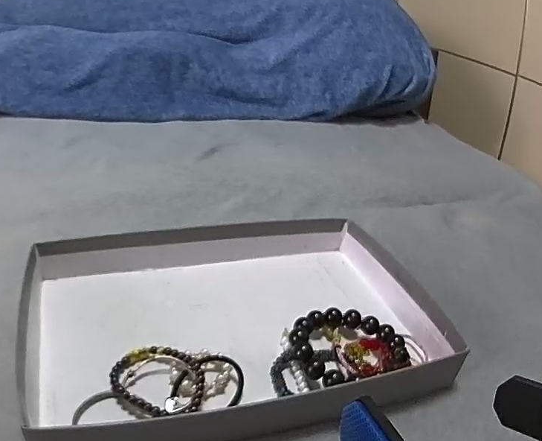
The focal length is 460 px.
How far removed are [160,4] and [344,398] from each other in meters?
1.07

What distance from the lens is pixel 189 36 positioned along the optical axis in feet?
3.23

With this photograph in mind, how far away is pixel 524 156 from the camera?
1404 mm

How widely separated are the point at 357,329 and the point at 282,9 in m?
0.93

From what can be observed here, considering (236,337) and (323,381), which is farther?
(236,337)

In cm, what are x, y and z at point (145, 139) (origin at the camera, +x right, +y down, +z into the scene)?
(-20.1, -13.6, 72.6)

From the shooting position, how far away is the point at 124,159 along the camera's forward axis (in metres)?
0.63

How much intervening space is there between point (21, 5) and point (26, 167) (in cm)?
73.0

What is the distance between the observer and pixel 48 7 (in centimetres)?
100.1

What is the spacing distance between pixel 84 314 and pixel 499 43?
164.4 centimetres

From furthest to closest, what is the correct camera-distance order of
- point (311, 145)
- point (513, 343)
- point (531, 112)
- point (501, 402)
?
point (531, 112), point (311, 145), point (513, 343), point (501, 402)

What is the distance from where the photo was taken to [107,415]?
0.780 feet

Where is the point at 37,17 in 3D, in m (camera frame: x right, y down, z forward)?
(-0.562, -0.548, 0.990)

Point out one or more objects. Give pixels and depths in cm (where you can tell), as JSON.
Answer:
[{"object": "rolled blue blanket", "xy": [158, 48], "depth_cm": 92.8}, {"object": "shallow grey box tray", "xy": [39, 339]}]

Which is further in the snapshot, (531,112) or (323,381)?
(531,112)

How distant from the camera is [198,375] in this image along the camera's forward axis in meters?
0.26

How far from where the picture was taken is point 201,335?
1.042 feet

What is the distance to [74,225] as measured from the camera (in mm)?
445
